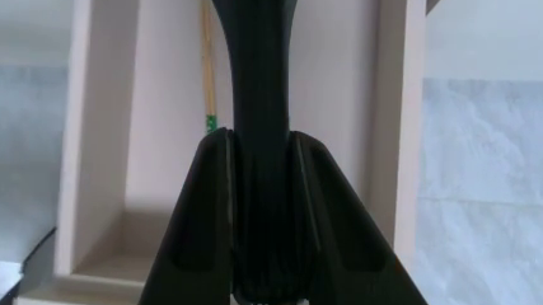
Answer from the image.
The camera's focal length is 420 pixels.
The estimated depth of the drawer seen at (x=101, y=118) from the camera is 468 mm.
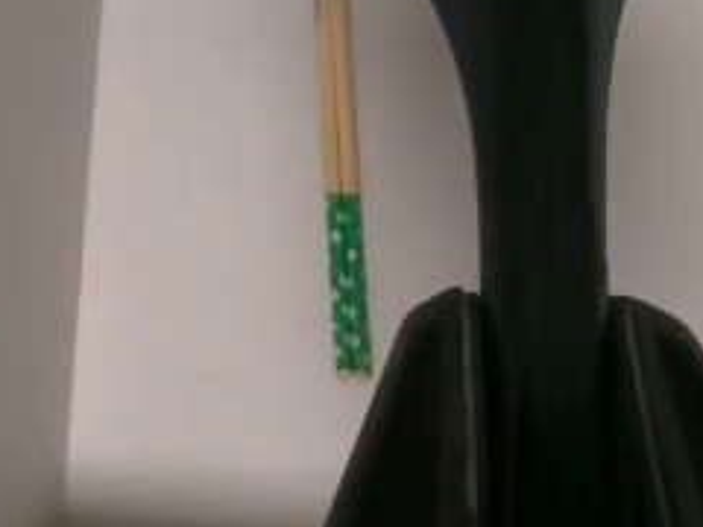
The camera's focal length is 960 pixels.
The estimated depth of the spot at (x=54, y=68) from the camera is 410 mm.
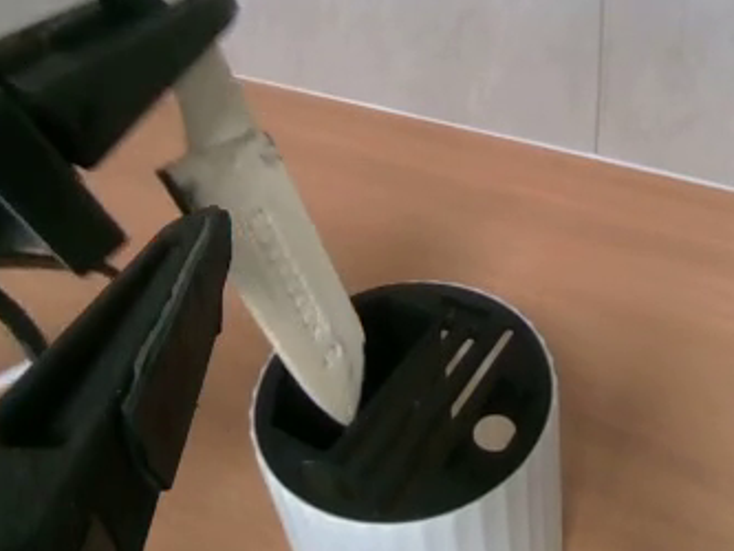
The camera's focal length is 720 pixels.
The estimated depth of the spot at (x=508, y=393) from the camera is 349 mm.
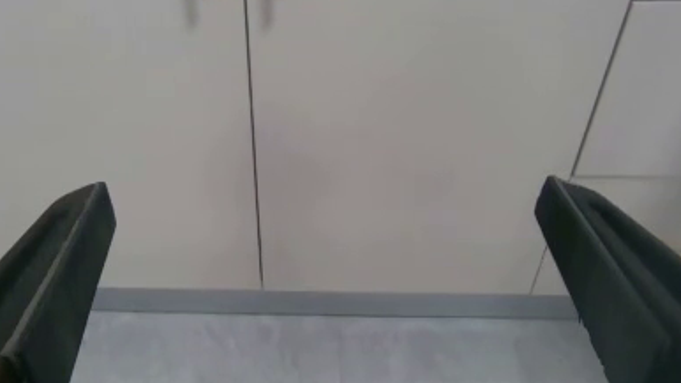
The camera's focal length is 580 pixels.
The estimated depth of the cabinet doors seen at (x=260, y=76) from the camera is 678 mm.
